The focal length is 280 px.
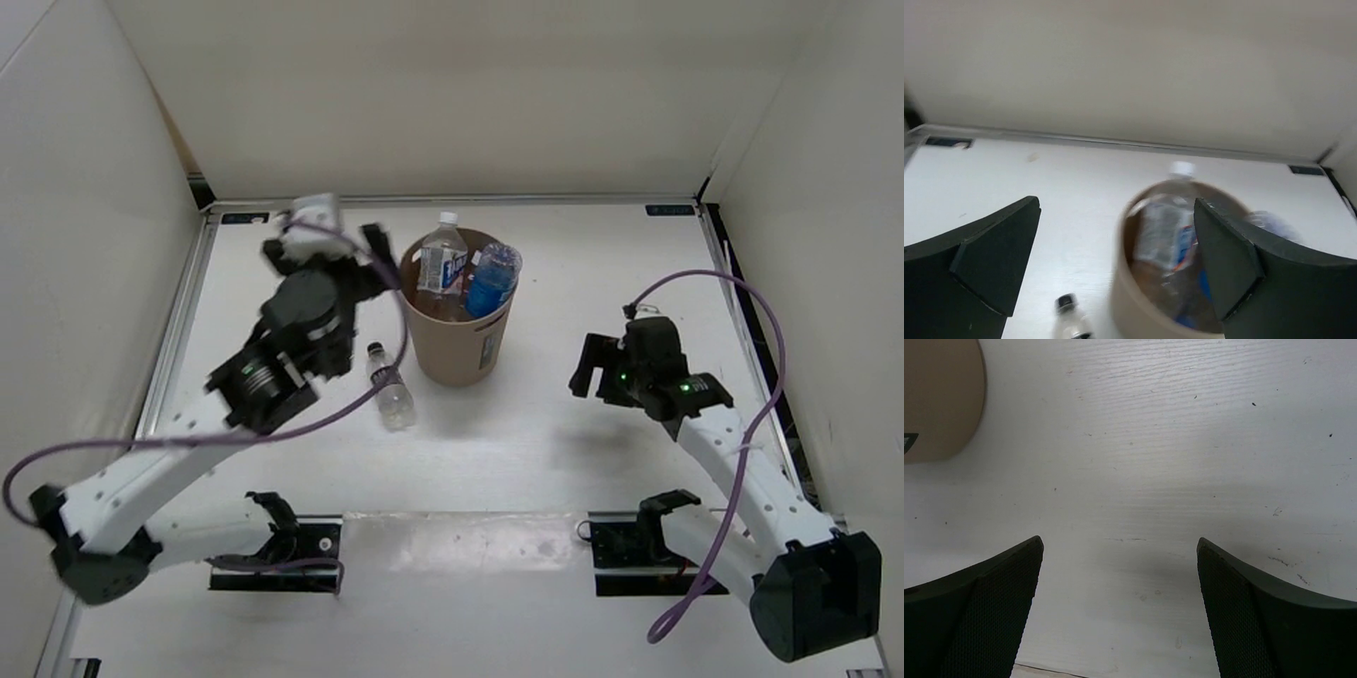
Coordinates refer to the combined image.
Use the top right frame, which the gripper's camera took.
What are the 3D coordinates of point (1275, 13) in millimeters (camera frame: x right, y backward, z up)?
(295, -537, 310)

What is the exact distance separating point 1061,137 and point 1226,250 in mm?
691

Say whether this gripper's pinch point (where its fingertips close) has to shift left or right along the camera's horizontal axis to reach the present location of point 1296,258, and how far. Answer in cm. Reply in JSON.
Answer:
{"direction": "right", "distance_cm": 4.7}

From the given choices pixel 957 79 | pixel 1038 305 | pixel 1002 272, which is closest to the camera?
pixel 1002 272

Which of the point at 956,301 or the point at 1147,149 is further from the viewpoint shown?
the point at 1147,149

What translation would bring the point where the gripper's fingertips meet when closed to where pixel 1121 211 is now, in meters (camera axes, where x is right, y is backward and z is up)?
(-0.004, -0.475, -0.071)

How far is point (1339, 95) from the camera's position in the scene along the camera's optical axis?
0.685m

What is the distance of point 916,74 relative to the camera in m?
0.623

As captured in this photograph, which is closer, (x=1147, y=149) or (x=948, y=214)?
(x=948, y=214)

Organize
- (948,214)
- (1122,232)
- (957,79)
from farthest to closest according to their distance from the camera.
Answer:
(957,79)
(948,214)
(1122,232)

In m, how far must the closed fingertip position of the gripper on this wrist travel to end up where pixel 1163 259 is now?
0.198

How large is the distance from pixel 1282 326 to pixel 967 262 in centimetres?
9.0

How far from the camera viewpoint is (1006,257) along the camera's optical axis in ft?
0.367

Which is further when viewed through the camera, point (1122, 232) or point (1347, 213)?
point (1347, 213)

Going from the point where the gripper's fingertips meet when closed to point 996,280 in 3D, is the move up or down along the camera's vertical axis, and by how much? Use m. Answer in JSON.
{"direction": "down", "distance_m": 0.024}

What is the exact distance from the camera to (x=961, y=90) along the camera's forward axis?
655mm

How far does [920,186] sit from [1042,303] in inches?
14.75

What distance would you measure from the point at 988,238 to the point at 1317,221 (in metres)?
0.795

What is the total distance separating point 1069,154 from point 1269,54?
0.516 meters

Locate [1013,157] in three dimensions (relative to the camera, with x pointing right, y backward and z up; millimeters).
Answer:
(-273, -682, 37)

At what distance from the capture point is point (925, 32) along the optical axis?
0.555m

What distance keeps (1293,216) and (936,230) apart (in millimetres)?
800

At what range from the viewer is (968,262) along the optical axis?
8.6 cm

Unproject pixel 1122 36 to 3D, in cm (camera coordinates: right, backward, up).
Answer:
(-0.6, -56.6, 27.9)

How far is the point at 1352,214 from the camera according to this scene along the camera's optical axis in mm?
720

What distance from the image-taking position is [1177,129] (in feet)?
2.479

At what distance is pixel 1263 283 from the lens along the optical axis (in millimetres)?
73
